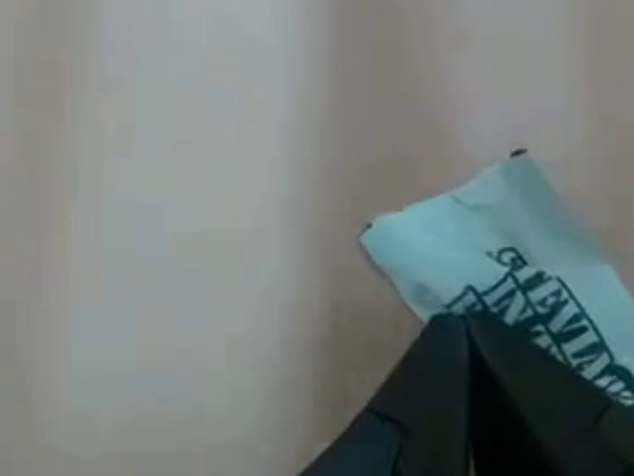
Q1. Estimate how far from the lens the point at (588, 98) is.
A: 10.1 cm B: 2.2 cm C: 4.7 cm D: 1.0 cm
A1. A: 10.1 cm

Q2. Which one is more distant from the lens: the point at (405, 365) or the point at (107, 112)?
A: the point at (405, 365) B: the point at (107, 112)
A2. B: the point at (107, 112)

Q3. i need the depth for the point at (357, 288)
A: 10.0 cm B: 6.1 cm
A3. A: 10.0 cm

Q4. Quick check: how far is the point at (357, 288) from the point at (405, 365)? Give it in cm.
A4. 1.7 cm.

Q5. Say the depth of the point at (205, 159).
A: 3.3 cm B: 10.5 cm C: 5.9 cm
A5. B: 10.5 cm

